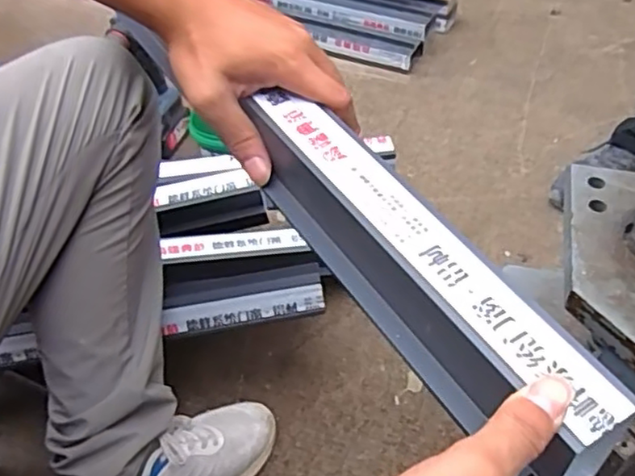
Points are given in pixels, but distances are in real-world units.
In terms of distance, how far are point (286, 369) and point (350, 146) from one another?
20.33 inches

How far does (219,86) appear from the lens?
0.425 meters

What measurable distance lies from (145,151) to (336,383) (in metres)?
0.384

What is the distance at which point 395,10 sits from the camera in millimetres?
1506

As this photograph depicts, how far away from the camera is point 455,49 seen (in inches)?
57.18

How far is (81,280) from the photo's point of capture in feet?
2.059

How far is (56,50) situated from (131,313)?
26.7 cm

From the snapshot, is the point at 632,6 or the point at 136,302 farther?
the point at 632,6

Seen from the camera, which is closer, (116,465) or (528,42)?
(116,465)

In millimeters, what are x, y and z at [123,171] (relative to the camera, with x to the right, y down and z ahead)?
(-188, -64, 640)

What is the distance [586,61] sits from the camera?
1.406 m

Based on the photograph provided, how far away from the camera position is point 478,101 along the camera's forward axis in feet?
4.232

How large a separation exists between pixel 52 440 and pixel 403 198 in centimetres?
46.2

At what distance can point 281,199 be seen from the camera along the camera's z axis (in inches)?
17.38

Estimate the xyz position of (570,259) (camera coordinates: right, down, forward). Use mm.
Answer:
(131, 11, 324)

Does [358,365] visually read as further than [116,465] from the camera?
Yes

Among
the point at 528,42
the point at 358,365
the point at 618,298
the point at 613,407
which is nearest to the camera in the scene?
the point at 613,407

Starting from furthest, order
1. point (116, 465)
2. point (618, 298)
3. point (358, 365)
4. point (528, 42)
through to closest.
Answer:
point (528, 42) > point (358, 365) > point (116, 465) > point (618, 298)

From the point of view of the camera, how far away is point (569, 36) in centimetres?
147.2

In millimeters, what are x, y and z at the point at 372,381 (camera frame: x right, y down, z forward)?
(73, 191, 837)

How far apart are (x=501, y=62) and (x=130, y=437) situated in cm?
111.8

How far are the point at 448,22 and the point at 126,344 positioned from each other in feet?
3.848

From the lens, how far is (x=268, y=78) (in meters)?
0.433
